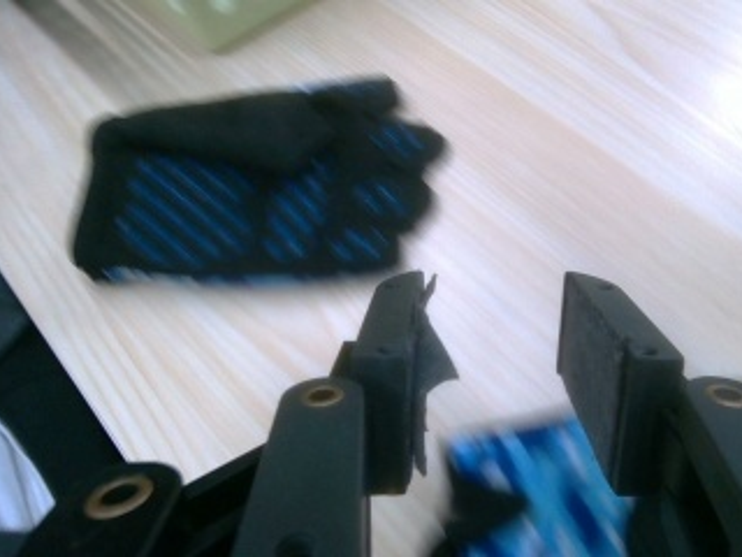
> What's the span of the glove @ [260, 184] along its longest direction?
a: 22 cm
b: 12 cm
b
